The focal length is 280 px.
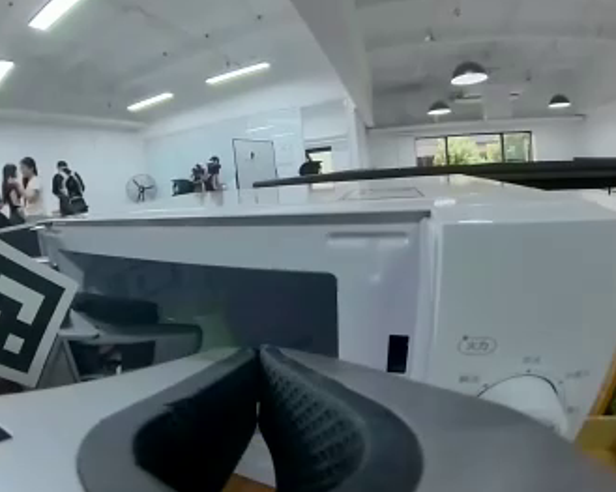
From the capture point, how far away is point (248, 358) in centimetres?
10.0

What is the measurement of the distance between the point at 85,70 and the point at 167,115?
203.9cm

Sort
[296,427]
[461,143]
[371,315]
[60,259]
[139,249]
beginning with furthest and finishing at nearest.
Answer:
[461,143] → [60,259] → [139,249] → [371,315] → [296,427]

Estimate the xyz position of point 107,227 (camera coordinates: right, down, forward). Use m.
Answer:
(-0.155, -0.011, 0.187)

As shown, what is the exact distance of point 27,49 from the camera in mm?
2489

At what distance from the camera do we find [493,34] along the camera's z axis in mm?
4065

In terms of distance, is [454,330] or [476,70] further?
[476,70]

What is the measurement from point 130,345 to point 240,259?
99mm

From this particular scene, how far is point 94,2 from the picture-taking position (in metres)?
2.253

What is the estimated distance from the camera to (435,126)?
6.025m

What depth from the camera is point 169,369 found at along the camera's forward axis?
0.082 m

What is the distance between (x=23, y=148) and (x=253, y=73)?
505.5 cm

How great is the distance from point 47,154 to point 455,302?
6.873 m

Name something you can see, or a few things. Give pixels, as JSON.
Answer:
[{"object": "control dial", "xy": [534, 390]}]

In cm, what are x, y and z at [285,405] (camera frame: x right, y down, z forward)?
(-0.6, 5.6, 9.4)

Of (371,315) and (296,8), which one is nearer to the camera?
(371,315)

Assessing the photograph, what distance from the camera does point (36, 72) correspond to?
312.4 centimetres

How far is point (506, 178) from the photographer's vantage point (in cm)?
69.3
